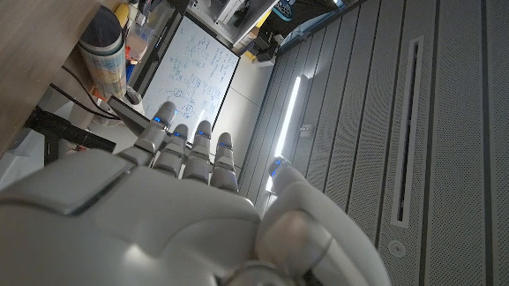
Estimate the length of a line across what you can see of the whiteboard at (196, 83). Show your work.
True size ~ 71.7 cm
Edge pixels: (159, 65), (223, 97)
Size in pixels = sqrt((223 - 159)**2 + (97 - 65)**2) = 72 px
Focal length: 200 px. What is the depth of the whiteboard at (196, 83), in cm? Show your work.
Distance from the camera = focal length * true size / size in pixels = 200 * 71.7 / 72 = 199.2 cm
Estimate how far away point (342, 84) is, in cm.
176.1
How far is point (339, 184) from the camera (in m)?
1.420
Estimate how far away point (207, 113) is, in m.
2.124
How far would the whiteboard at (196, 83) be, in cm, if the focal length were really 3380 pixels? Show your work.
Distance from the camera = focal length * true size / size in pixels = 3380 * 71.7 / 72 = 3365.9 cm
